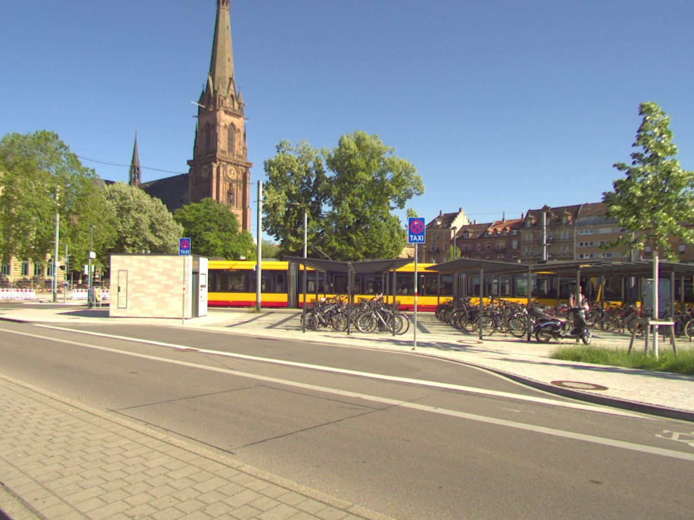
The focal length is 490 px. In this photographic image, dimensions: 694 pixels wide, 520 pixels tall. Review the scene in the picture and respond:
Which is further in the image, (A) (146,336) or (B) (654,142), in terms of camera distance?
(A) (146,336)

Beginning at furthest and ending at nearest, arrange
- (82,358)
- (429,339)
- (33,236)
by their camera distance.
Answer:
(33,236) > (429,339) > (82,358)

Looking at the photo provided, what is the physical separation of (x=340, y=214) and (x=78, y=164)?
117ft

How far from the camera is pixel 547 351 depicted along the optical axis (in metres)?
14.0

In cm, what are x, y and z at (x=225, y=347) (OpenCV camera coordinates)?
(-315, 219, 1248)

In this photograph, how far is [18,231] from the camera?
6545 centimetres

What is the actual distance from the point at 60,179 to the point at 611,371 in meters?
67.7

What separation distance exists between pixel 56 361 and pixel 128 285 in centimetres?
1268

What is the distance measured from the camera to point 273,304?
32658mm

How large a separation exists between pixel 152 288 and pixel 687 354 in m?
19.0

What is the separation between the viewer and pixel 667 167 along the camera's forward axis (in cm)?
1134

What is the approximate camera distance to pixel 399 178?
59.3 m

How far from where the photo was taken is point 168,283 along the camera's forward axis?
21318 millimetres

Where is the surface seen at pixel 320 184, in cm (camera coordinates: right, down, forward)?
(-368, -987, 6582)

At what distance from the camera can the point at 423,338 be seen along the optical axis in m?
16.3

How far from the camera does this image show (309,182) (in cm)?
6907

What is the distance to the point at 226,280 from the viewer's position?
3526 centimetres

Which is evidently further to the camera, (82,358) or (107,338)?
(107,338)

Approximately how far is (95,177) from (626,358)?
2665 inches

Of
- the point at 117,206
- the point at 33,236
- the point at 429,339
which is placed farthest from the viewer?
the point at 117,206

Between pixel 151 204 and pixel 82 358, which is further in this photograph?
pixel 151 204

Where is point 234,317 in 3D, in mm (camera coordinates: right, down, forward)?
(-5690, 2797, 24405)

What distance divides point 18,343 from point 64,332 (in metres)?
3.77
